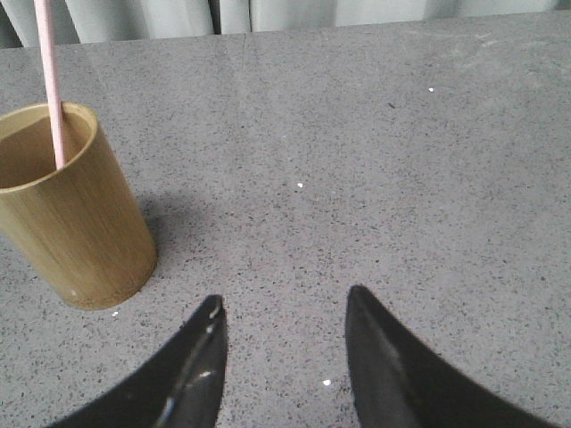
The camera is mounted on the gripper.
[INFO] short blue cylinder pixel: Short blue cylinder not found
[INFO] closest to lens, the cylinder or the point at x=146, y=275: The cylinder
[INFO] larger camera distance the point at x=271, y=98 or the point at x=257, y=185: The point at x=271, y=98
